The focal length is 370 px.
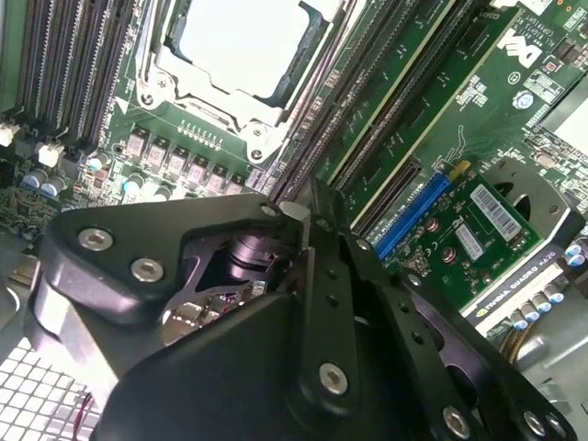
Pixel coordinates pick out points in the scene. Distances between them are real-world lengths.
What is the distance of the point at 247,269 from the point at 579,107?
155 mm

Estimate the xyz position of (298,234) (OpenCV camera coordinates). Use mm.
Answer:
(2, 6, 125)

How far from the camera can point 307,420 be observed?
60 mm

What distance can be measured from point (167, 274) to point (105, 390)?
0.075 feet

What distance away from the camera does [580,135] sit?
16.1 cm

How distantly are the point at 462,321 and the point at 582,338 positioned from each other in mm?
154

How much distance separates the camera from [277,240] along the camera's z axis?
4.69 inches

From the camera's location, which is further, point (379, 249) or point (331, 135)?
point (379, 249)

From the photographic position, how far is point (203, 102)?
0.163m

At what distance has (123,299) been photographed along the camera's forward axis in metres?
0.067

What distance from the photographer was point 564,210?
4.66 inches

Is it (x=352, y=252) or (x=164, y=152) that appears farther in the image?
(x=164, y=152)

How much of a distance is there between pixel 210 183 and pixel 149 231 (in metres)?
0.102

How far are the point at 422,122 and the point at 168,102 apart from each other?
11.2 centimetres

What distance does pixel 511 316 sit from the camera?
230mm

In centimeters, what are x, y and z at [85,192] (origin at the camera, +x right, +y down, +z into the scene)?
(-11.2, -1.4, 19.6)

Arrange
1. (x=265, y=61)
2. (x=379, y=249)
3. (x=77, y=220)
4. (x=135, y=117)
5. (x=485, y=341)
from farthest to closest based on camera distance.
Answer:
(x=379, y=249) > (x=135, y=117) > (x=265, y=61) > (x=485, y=341) > (x=77, y=220)

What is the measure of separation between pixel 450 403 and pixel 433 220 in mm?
112

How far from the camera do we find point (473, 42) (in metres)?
0.133

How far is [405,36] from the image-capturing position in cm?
14.7

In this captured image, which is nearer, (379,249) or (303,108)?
(303,108)

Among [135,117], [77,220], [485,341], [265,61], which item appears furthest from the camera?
[135,117]

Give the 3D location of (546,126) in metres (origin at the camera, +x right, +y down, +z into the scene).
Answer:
(0.116, -0.042, 0.164)
